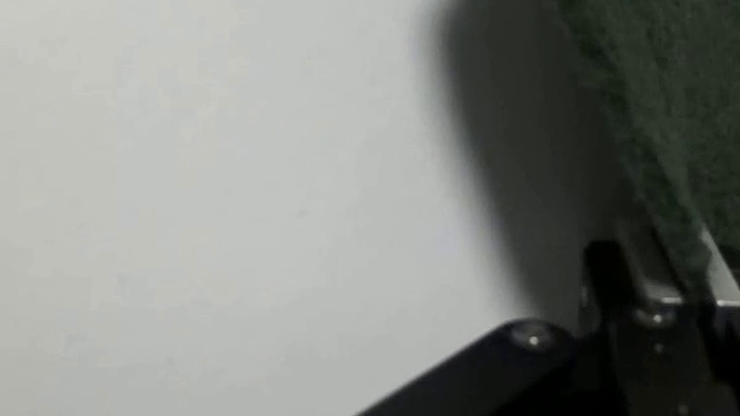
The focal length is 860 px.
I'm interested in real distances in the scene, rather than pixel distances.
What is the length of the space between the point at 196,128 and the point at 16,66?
0.025 m

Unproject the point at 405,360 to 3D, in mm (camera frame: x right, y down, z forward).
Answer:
(6, 26, 149)

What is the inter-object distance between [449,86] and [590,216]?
1.71 inches

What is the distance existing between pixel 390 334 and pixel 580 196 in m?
0.053

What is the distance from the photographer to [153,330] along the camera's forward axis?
0.418ft

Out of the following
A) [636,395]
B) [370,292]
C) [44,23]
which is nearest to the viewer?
[636,395]

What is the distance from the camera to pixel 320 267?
141 mm

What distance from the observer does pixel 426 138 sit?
0.153m

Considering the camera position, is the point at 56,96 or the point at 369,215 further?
the point at 369,215

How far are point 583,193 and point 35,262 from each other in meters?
0.104

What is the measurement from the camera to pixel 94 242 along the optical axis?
124 millimetres

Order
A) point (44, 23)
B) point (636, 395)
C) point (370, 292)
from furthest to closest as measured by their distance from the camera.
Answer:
point (370, 292) > point (44, 23) > point (636, 395)

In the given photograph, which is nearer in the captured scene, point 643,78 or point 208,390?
point 208,390

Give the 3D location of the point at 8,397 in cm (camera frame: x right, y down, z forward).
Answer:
(-4.6, 2.5, 11.7)

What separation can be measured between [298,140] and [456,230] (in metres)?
0.035

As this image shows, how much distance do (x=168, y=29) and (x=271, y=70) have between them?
1.7 centimetres

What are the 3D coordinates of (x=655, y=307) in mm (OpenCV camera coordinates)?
(43, 15, 126)

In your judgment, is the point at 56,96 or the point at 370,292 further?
the point at 370,292

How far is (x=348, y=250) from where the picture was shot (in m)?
0.144

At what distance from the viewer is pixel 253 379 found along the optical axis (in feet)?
0.443

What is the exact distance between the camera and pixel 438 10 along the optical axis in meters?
0.156

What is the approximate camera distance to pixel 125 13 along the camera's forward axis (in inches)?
5.00

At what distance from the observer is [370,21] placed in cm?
14.8
